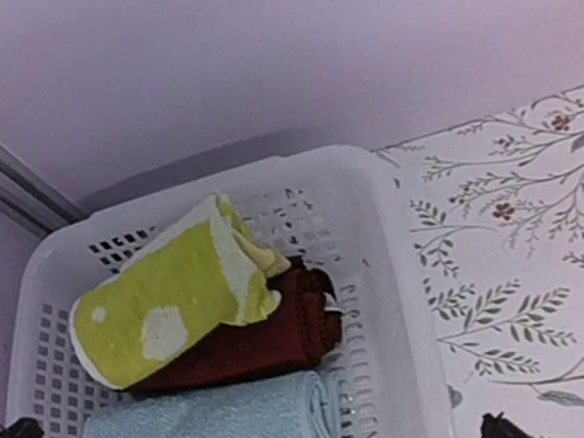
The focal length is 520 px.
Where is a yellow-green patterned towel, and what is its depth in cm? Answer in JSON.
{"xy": [196, 280], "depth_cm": 27.3}
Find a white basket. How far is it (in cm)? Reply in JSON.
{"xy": [323, 204], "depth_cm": 31.7}
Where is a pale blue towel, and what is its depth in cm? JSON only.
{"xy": [267, 434], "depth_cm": 26.3}
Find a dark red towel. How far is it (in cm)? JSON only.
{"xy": [298, 336], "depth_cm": 29.5}
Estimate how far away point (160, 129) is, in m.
0.372
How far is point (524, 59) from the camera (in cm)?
33.8
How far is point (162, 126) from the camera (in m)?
0.369
